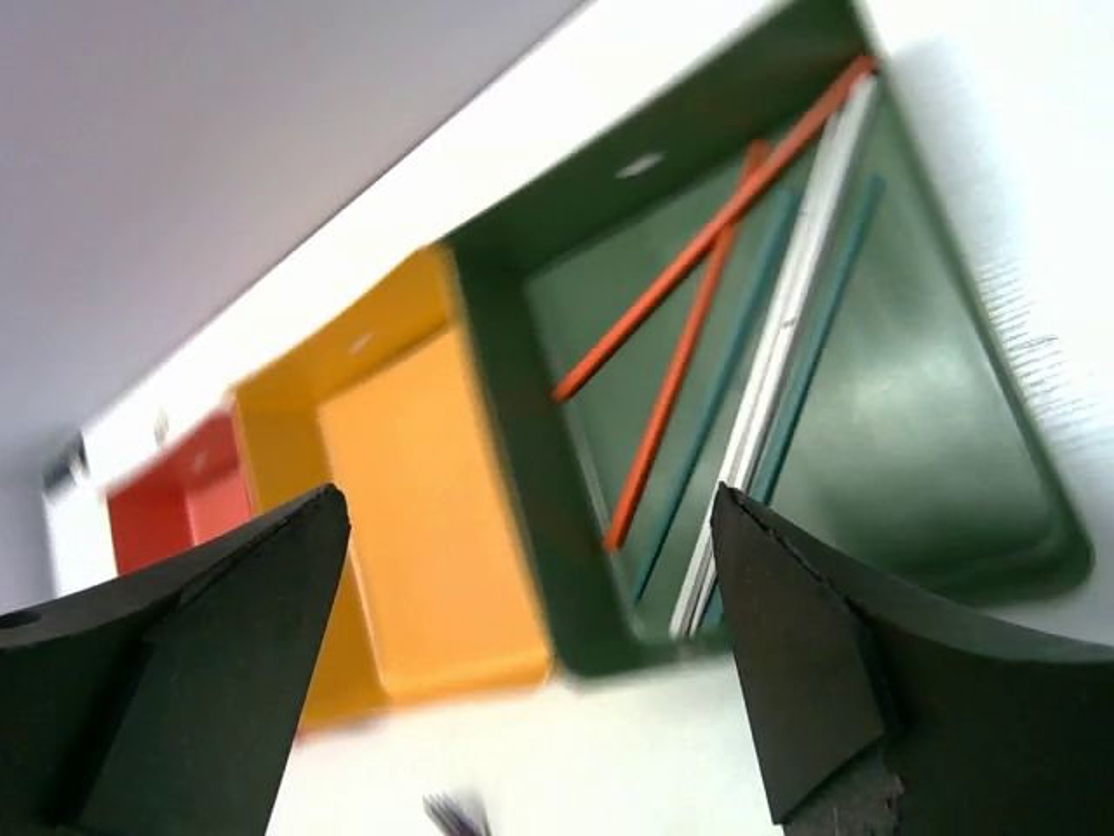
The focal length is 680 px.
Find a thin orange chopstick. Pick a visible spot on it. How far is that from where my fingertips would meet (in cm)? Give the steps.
Where the fingertips would meet: pixel (528, 504), depth ≈ 14.9 cm
Thin orange chopstick: pixel (829, 103), depth ≈ 26.3 cm
Forward = object depth - fingertip depth = 26.3 - 14.9 = 11.4 cm
Right of the fingertips ≈ 11.2 cm
Down from the fingertips ≈ -14.3 cm
Straight-line distance = √(forward² + right² + down²) = √(11.4² + 11.2² + (-14.3)²) = 21.4 cm
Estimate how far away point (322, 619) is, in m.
0.14
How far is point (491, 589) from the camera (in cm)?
36.5
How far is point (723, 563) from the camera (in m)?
0.14
